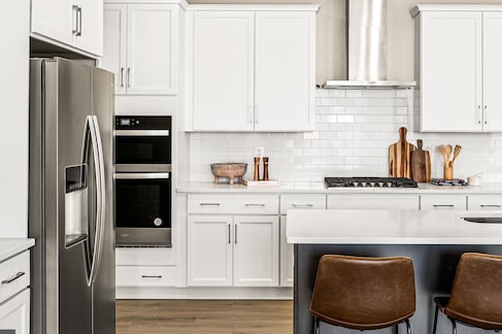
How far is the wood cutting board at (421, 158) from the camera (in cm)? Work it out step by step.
Opposite edges: (420, 139), (420, 182)
True size ~ 39.0 cm
Size in pixels = 182 - 139 = 43 px
Focal length ~ 590 px
Distance from the camera = focal length * true size / size in pixels = 590 * 39.0 / 43 = 535.1 cm
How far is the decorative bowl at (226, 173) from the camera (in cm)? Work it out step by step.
Opposite edges: (210, 171), (246, 171)
True size ~ 30.8 cm
Size in pixels = 246 - 210 = 36 px
Distance from the camera = focal length * true size / size in pixels = 590 * 30.8 / 36 = 504.8 cm
